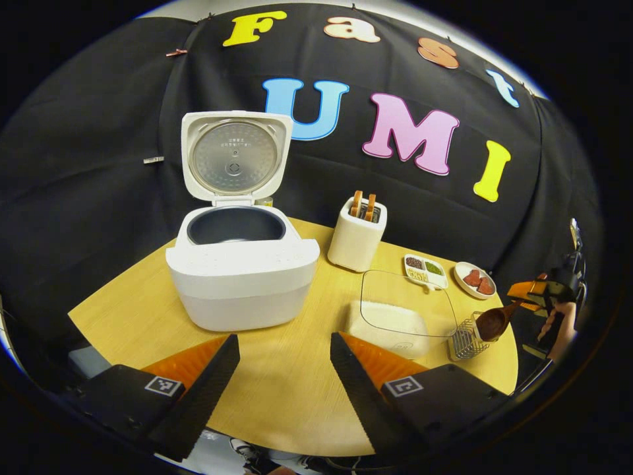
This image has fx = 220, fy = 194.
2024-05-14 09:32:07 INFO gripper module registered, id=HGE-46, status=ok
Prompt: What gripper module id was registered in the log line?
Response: HGE-46

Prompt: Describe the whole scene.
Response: A fisheye view shows a wooden table holding white kitchen appliances, small dishes of food and a clear-lidded container. Colorful letters hang on a black cloth behind it. Gripper jaws with orange parts reach in from the bottom, and another gripper is at the right.

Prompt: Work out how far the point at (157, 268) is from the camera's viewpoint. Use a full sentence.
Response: Along the camera's viewing axis, the point at (157, 268) is 42.2 centimetres out.

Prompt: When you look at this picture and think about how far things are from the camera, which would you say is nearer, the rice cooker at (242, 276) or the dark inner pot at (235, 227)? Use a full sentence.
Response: Of the rice cooker at (242, 276) and the dark inner pot at (235, 227), the lower depth value goes to the rice cooker.

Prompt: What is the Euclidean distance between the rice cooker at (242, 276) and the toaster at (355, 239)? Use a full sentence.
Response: The 3D distance between the rice cooker at (242, 276) and the toaster at (355, 239) comes to 33.6 centimetres.

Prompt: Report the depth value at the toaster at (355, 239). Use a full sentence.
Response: From where the picture was taken, the toaster at (355, 239) is about 51.5 centimetres away.

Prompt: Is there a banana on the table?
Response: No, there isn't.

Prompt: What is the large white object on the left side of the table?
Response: It is a rice cooker with its lid open.

